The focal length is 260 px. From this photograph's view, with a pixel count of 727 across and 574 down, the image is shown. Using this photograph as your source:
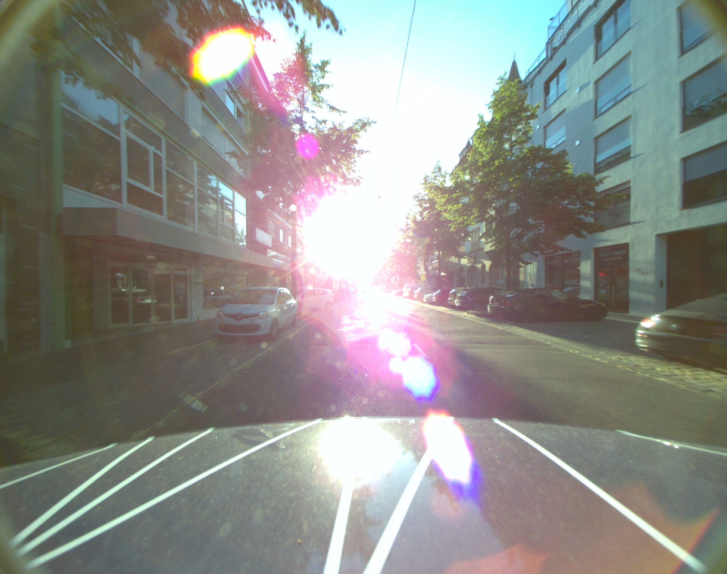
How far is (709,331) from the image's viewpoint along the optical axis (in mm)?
4021

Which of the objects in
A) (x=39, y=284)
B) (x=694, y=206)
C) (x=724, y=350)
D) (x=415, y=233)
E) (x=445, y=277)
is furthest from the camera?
(x=445, y=277)

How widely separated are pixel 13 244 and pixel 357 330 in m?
8.41

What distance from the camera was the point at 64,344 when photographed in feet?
19.0

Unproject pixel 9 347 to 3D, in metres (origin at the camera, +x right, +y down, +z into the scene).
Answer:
(-6.94, 1.12, 4.99)

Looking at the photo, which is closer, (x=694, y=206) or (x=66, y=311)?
(x=66, y=311)

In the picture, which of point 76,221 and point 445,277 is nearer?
point 76,221

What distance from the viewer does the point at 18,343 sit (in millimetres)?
5041

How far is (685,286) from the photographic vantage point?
10.2 meters

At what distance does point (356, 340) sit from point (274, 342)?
243cm

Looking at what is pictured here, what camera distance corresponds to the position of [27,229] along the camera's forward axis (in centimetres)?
517

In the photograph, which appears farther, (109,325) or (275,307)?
(109,325)

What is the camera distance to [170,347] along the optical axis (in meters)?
6.77

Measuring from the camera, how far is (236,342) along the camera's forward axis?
25.4 ft

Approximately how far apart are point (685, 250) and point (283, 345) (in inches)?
619

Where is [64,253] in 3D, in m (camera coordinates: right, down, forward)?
(-6.82, -0.81, 5.78)

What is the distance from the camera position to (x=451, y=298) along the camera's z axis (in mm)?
17747

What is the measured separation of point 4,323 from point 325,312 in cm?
1267

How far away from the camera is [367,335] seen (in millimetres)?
8609

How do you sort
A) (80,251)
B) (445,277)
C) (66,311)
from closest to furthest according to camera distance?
(66,311) < (80,251) < (445,277)

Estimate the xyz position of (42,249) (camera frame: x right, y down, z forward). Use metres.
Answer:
(-6.82, -0.86, 5.40)

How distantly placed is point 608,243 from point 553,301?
610 cm

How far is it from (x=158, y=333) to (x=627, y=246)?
65.2 feet
